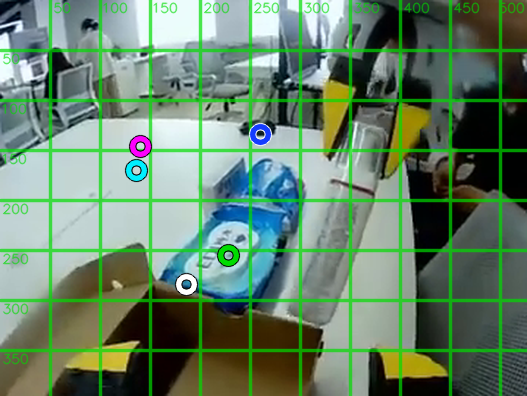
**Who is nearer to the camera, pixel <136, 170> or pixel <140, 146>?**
It's pixel <136, 170>.

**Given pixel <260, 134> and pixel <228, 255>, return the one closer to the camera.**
Looks like pixel <228, 255>.

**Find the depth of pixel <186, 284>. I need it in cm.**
Roughly 32.8 cm.

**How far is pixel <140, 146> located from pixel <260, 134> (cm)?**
Straight line: 33.3 cm.

